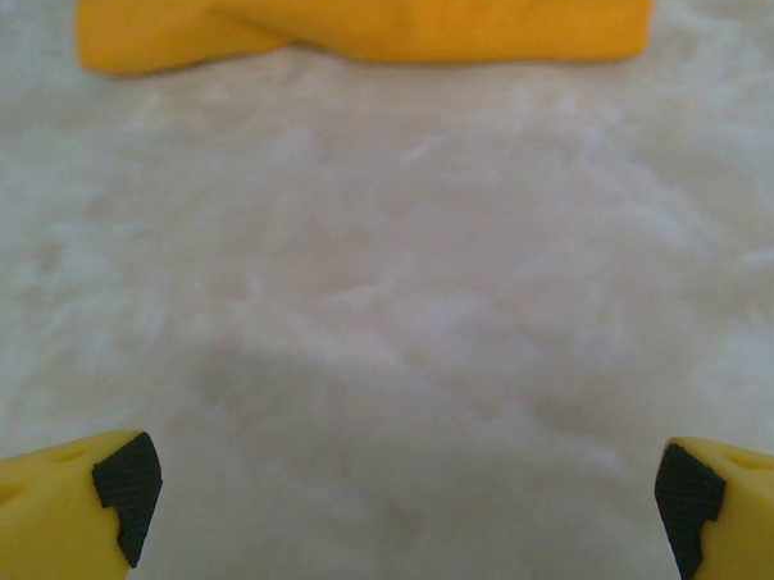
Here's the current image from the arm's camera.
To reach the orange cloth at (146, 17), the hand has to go left.
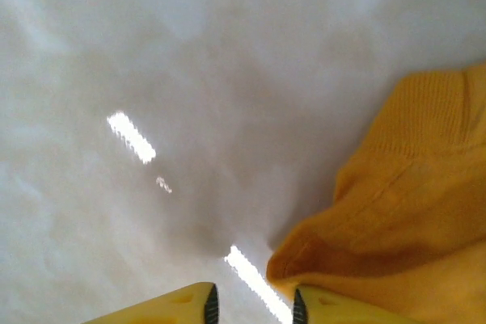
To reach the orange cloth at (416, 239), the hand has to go right.
